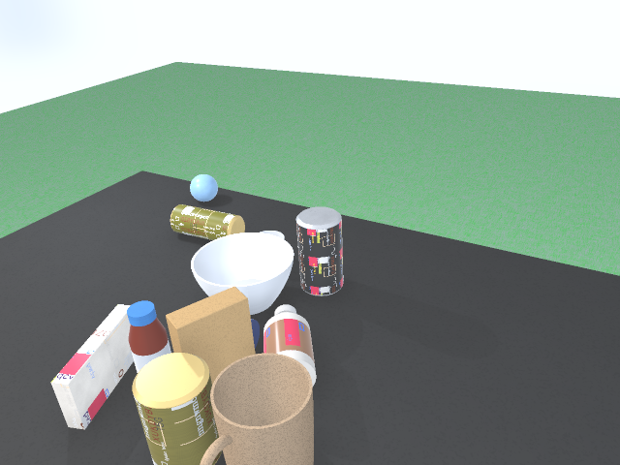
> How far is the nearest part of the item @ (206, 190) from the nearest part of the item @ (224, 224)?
79 mm
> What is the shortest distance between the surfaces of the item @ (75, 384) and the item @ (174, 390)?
93 mm
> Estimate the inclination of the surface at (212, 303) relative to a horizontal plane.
0 degrees
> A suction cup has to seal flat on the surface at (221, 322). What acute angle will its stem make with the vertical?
90 degrees
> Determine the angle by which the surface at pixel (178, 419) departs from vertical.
0 degrees
